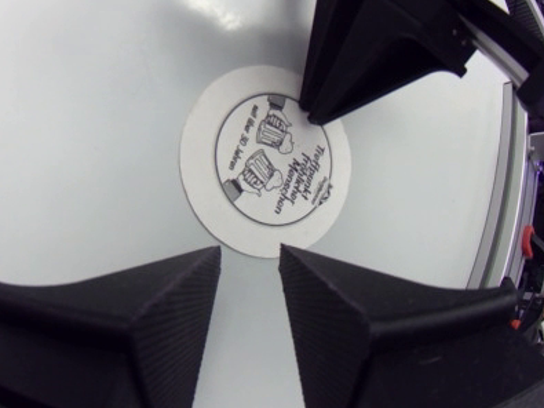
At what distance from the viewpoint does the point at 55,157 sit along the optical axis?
113 millimetres

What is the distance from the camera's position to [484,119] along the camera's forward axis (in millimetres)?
289

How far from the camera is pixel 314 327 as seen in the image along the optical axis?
73mm

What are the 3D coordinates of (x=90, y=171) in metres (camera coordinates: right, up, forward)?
(-0.080, 0.013, 0.121)

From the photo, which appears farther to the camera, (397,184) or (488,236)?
(488,236)

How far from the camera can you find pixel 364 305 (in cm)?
4.9

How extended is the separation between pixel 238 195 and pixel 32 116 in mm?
108

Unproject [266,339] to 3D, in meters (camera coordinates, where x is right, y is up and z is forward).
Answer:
(-0.002, -0.077, 0.166)

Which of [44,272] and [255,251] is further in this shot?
[255,251]

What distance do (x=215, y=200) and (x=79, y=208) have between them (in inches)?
2.55

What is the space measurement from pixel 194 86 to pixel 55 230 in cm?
9.6

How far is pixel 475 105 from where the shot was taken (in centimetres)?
28.0

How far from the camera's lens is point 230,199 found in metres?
0.153

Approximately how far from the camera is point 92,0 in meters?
0.113

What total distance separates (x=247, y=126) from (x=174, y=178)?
1.81 inches

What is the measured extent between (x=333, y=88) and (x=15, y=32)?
163mm

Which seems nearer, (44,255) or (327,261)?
(327,261)

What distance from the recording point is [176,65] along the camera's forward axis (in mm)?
137

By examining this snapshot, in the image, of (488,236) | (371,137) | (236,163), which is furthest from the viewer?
(488,236)

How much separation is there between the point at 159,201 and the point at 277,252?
2.65 inches

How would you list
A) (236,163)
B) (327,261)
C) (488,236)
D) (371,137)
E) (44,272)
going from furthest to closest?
(488,236) > (371,137) > (236,163) > (44,272) > (327,261)

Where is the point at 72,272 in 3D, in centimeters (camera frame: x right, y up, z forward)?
(-8.9, -3.3, 11.9)

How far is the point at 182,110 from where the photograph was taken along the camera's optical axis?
0.140m
